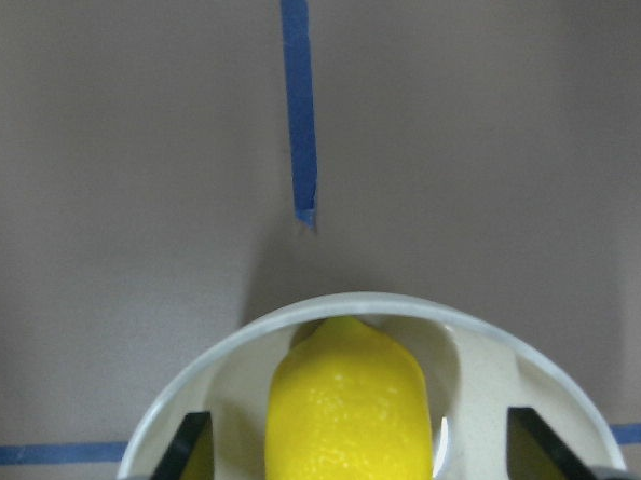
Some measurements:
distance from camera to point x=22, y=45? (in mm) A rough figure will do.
Around 191mm.
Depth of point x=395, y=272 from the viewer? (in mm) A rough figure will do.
201mm, roughly.
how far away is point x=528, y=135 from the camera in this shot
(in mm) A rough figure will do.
Estimated at 188mm.
